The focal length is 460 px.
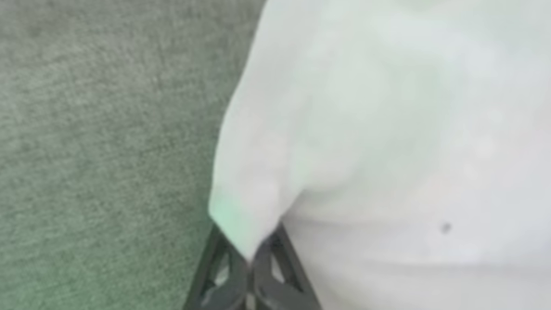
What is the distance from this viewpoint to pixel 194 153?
8.7cm

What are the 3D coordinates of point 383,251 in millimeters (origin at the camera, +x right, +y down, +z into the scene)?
(23, 21, 101)

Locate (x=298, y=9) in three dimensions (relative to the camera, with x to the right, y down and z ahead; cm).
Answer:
(0.4, -2.7, 8.5)

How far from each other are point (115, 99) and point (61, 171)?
0.02m

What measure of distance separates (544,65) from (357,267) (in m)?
0.06

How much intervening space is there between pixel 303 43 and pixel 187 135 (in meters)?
0.03

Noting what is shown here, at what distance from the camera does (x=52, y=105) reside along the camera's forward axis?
3.28 inches

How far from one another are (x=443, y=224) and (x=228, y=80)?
0.187ft

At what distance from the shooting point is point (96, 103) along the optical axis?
8.4 cm

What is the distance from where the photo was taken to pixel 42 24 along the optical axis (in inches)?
3.18

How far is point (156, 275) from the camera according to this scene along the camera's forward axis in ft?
0.30

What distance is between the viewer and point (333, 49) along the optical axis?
89mm

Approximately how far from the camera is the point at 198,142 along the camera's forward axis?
8.7 cm

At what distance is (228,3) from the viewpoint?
82 mm

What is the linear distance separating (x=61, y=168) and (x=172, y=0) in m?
0.04

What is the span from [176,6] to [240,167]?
3.2 centimetres

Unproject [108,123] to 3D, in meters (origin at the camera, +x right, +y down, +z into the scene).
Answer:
(-0.032, -0.006, 0.085)

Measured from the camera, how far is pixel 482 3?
93 millimetres
